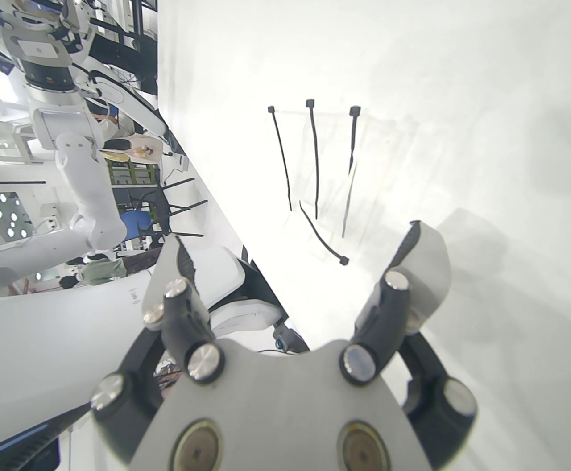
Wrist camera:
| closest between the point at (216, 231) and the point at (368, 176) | point at (368, 176) |
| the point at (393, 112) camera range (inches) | 5.3 |
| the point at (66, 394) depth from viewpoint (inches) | 11.9 |
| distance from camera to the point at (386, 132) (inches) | 5.5 |
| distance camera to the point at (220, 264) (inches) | 20.9 |
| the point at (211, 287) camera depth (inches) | 18.9 |
